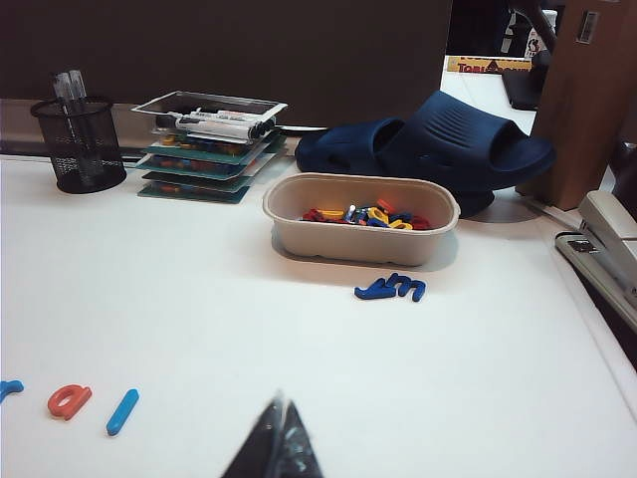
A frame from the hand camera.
The image puts the spot at pixel x=461, y=439 at a depth of 28.4 centimeters.
The camera depth at the spot at pixel x=325, y=312 is 38.4 centimeters.
Looking at the spot at pixel x=180, y=239 and the spot at pixel x=306, y=334, the camera sits closer to the spot at pixel x=306, y=334.
